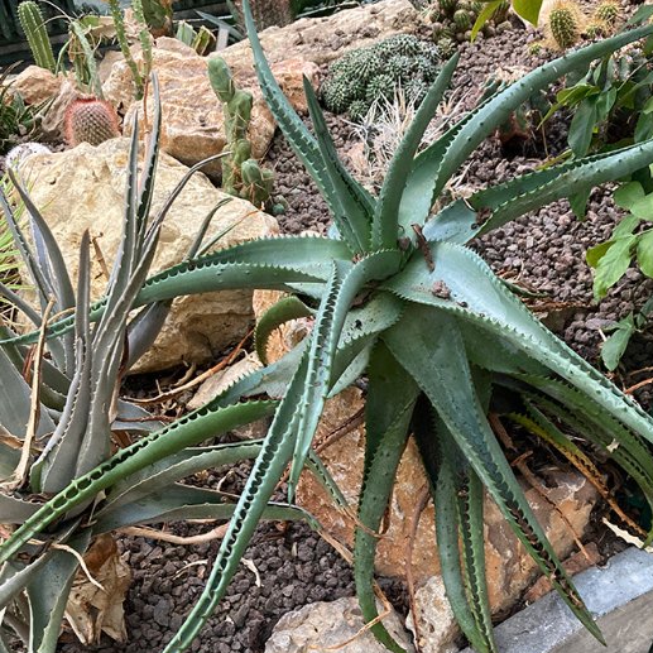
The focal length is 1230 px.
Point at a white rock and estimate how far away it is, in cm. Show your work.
Pixel: (100, 211)
Edges: (57, 153), (246, 332)
Size in pixels = √((246 - 57)² + (332 - 153)²) = 260 px
Physical size ≈ 34.3 cm
Distance = focal length · physical size / size in pixels = 1230 · 34.3 / 260 = 162.3 cm
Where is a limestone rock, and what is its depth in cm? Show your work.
Pixel: (425, 541)
Edges: (306, 473), (569, 553)
Size in pixels = √((569 - 306)² + (553 - 473)²) = 275 px
Physical size ≈ 30.6 cm
Distance = focal length · physical size / size in pixels = 1230 · 30.6 / 275 = 136.9 cm
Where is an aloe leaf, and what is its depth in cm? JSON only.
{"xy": [238, 526], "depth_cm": 103.6}
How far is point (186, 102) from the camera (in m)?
1.951
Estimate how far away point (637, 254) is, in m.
1.386
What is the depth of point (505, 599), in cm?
138.1
